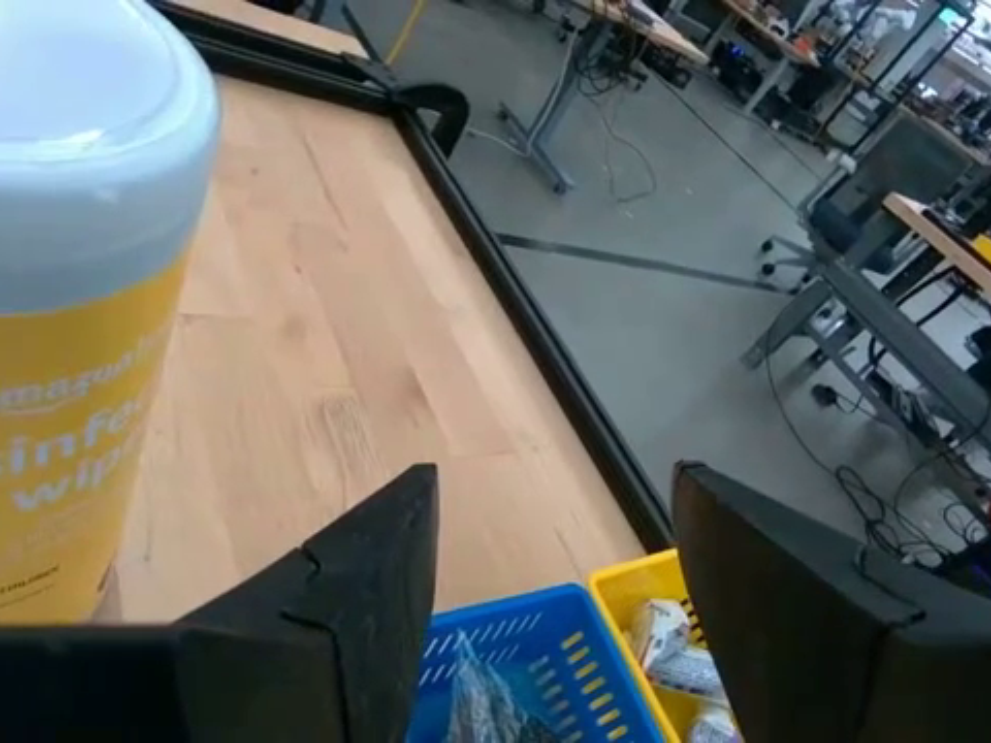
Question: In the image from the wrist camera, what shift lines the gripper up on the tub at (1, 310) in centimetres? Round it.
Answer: 10 left, then 2 up

